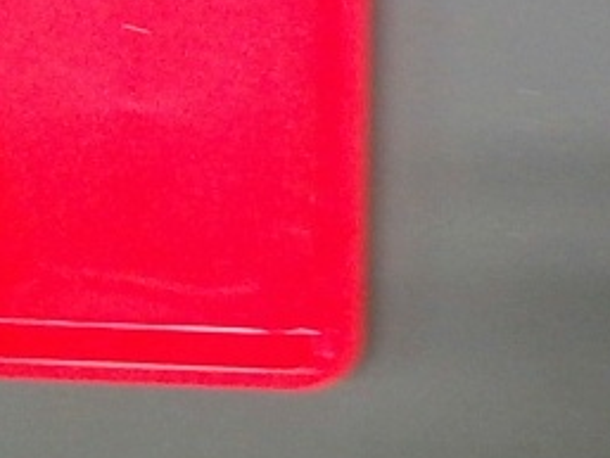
Input: So how far away from us is pixel (x=383, y=79) in this picture?
A) 20.7 centimeters
B) 13.1 centimeters
C) 32.7 centimeters
D) 51.7 centimeters
Output: D
Input: Depth of pixel (x=136, y=58) from the viewer?
A) 103.6 centimeters
B) 26.9 centimeters
C) 13.7 centimeters
D) 52.8 centimeters
Output: D
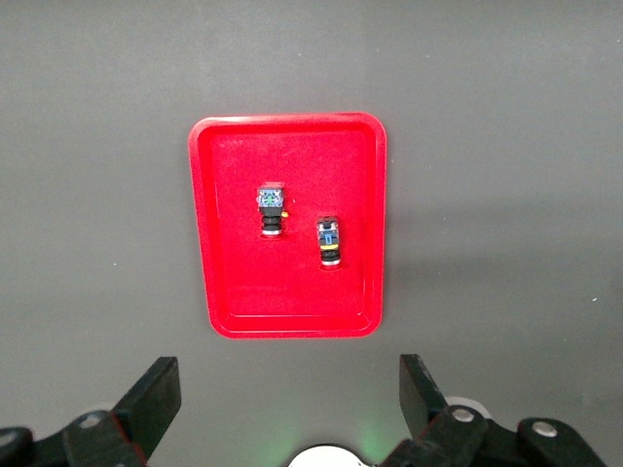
Input: So how far away from us is pixel (x=274, y=267) in this picture?
A) 58.3 centimeters
B) 107.6 centimeters
Output: A
Input: Depth of pixel (x=351, y=98) from the viewer?
A) 74.7 centimeters
B) 51.2 centimeters
C) 108.9 centimeters
Output: B
